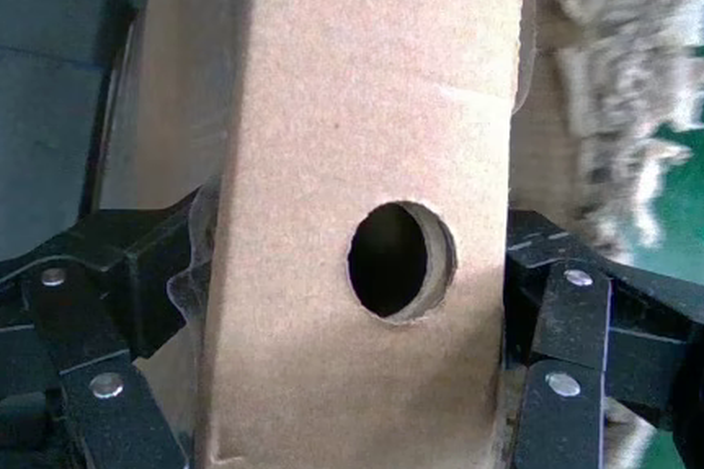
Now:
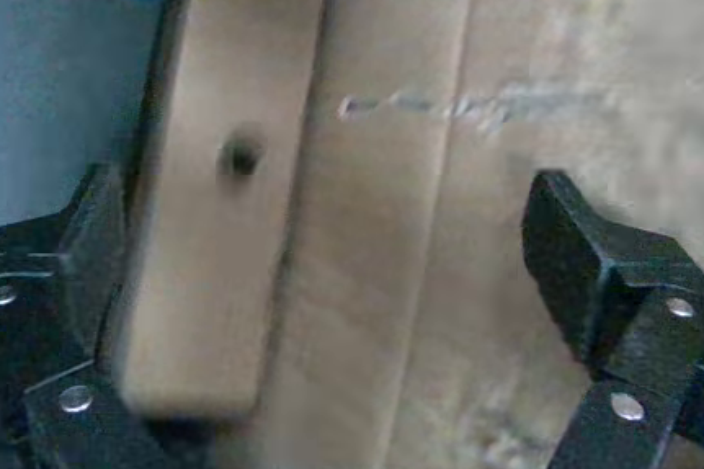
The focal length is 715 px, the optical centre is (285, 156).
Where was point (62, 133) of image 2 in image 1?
[21, 183]
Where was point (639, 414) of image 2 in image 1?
on the gripper
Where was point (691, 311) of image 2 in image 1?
on the gripper
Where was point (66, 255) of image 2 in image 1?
on the gripper
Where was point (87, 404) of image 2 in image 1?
on the gripper
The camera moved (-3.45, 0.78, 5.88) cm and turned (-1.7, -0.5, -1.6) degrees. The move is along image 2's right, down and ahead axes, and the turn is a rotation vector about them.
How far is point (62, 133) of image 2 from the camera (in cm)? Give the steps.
Same point in image 1: (21, 183)
Lens distortion: small
Without the rotation = (21, 183) rotated by (1.7, 0.5, 1.6) degrees = (28, 154)
Parallax in x = 28 − 62 = -34 px
Pixels from centre = 28 − 285 = -257 px
Depth = (focal length × move right − pixels from centre × move ahead) ÷ parallax = (715 × (-3.45) − (-257) × 5.88) ÷ (-34) = (-2466.75 − (-1511.16)) ÷ (-34) = -955.59 ÷ (-34) = 28.1 cm
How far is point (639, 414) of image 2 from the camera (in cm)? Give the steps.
Same point in image 1: it moves with the camera, so can't triangulate
Estimated depth ≈ 8.3 cm
